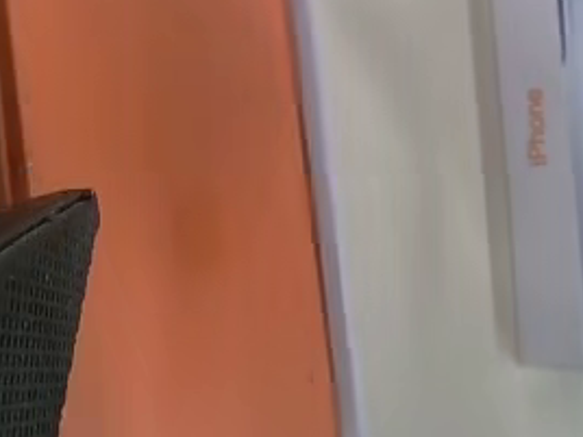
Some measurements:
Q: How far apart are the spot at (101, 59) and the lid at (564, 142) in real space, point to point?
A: 0.259 m
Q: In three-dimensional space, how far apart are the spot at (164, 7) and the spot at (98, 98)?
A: 0.026 m
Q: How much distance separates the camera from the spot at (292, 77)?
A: 0.180 m
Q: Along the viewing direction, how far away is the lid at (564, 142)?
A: 0.347 m
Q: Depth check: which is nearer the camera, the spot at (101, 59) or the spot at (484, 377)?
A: The spot at (101, 59)
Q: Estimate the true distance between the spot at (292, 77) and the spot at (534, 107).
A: 0.198 m
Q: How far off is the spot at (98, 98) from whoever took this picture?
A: 0.129 m
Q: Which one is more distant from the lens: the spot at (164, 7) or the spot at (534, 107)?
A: The spot at (534, 107)
